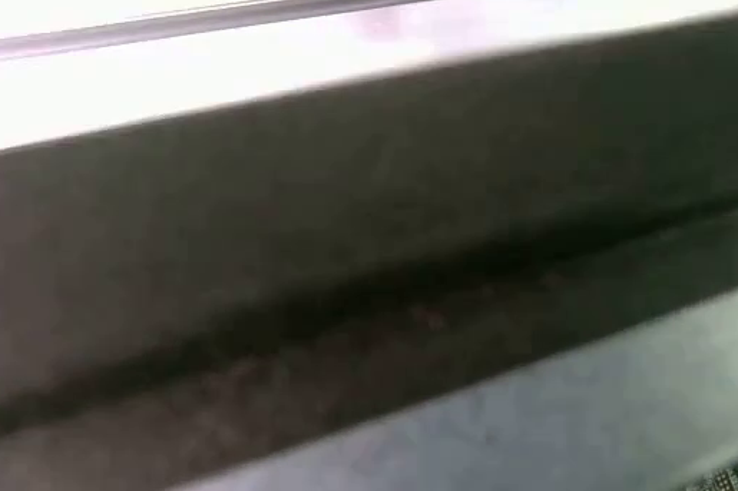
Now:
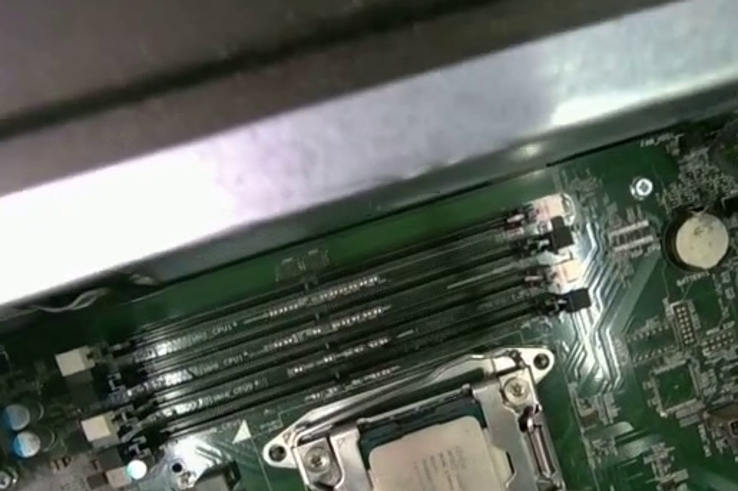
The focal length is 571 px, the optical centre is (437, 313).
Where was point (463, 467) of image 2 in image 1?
out of view
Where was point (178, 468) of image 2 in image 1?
out of view
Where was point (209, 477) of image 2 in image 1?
out of view
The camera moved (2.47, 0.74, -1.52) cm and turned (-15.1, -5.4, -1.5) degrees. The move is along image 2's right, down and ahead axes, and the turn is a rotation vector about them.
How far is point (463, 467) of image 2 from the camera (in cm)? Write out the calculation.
Match in image 1: out of view, so can't triangulate
Depth by eye ~ 18.9 cm
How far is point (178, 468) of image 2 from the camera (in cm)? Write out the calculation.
Match in image 1: out of view, so can't triangulate
Depth by eye ~ 18.4 cm
